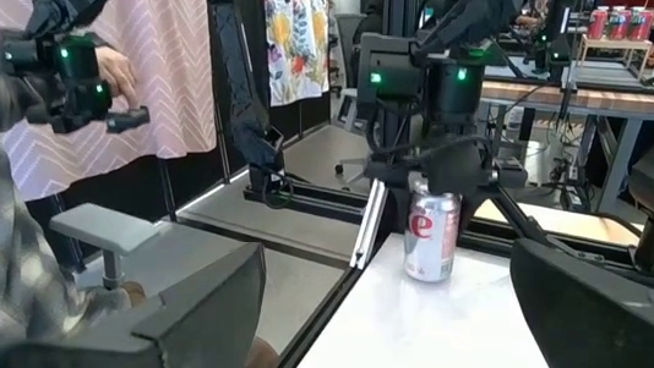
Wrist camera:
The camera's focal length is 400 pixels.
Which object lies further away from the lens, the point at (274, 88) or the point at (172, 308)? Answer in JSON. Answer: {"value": "point at (274, 88)"}
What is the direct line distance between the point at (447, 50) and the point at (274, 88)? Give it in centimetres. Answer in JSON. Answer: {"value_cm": 333.2}
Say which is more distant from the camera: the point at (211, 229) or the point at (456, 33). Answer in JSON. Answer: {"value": "point at (211, 229)"}
